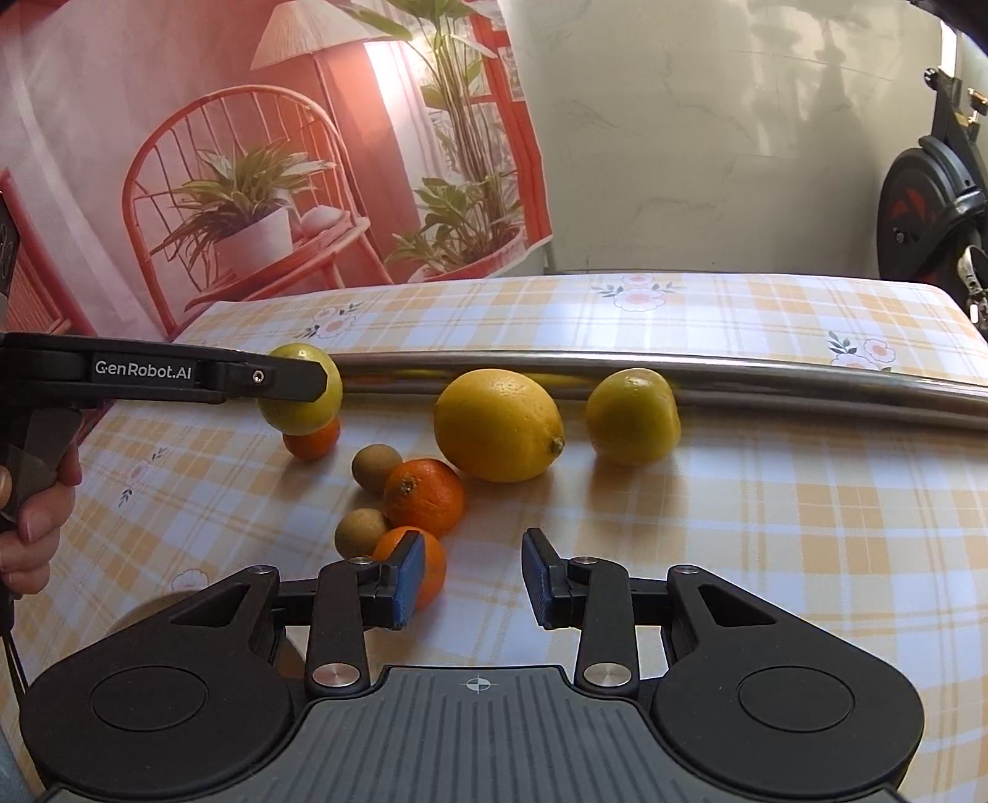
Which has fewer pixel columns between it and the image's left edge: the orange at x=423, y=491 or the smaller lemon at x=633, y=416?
the orange
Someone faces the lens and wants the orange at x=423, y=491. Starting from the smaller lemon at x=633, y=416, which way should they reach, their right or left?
right
